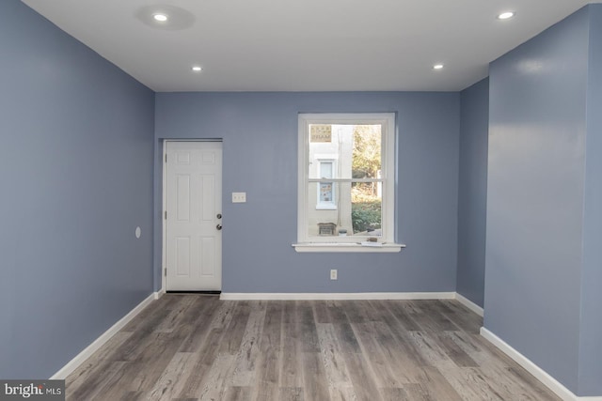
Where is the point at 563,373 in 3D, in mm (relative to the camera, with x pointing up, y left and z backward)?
(-1160, -1762, -2342)

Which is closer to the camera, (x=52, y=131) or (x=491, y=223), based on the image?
(x=52, y=131)

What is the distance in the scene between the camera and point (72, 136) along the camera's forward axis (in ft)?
8.75

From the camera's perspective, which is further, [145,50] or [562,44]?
[145,50]

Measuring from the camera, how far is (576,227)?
225 cm

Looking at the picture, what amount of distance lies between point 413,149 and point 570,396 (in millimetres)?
2843

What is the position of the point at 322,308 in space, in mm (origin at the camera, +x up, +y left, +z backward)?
(-1251, -245, -4043)

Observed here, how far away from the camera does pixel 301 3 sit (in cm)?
218

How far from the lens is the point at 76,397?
2.28m

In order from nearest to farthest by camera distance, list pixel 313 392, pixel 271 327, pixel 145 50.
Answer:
pixel 313 392, pixel 145 50, pixel 271 327

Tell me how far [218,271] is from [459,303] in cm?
301

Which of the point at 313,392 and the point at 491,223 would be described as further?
the point at 491,223

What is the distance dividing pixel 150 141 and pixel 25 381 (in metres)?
2.74

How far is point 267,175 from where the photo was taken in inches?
171

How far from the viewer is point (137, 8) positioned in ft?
7.41

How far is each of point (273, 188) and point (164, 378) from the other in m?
2.40

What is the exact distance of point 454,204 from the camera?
4.37 meters

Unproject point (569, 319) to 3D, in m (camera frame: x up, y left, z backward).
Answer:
(-0.78, -1.76, -2.29)

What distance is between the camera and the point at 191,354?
2904 millimetres

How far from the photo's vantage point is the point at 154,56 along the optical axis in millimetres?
3100

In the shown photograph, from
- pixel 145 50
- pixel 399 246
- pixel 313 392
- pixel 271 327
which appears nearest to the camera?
pixel 313 392

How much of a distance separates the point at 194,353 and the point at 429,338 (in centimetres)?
211

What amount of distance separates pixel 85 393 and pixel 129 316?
1321 millimetres
